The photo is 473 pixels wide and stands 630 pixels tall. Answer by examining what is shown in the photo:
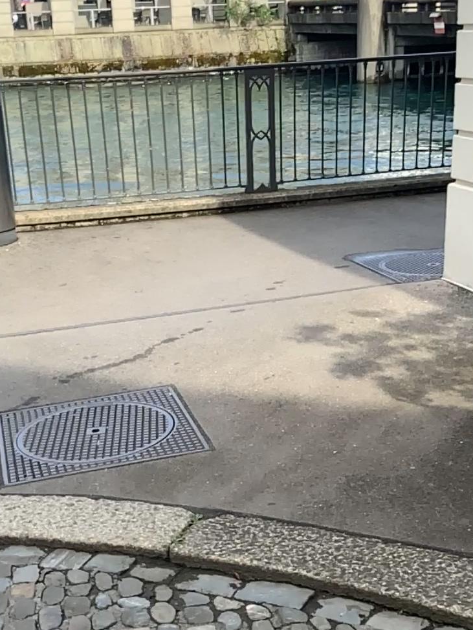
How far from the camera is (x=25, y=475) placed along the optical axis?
394 centimetres

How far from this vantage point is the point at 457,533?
324 cm

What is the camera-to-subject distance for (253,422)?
167 inches

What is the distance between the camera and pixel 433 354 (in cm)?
495

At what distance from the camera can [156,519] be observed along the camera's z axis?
11.5 ft

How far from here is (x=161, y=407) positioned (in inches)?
177

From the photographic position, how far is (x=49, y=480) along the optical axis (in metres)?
3.89

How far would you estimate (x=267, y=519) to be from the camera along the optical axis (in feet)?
11.3
